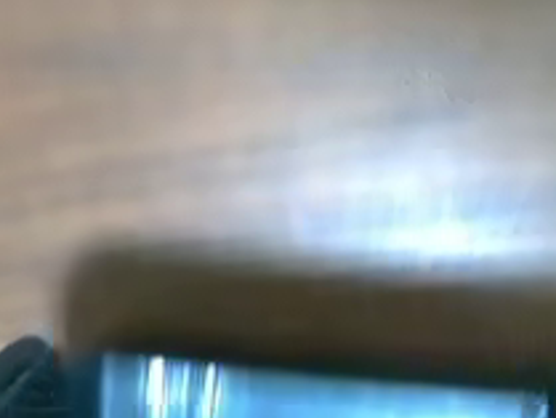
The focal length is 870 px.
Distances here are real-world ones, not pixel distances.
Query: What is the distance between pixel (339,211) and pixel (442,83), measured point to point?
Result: Around 4.9 centimeters
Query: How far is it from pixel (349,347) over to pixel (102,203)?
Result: Around 8.9 centimeters
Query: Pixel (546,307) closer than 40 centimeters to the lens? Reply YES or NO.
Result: YES
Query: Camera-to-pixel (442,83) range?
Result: Around 25.1 centimeters
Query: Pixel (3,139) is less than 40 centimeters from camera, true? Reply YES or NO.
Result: YES
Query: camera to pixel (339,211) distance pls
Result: Around 26.4 centimeters
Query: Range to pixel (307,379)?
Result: Around 27.4 centimeters
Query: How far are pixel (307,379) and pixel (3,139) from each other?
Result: Around 12.2 centimeters
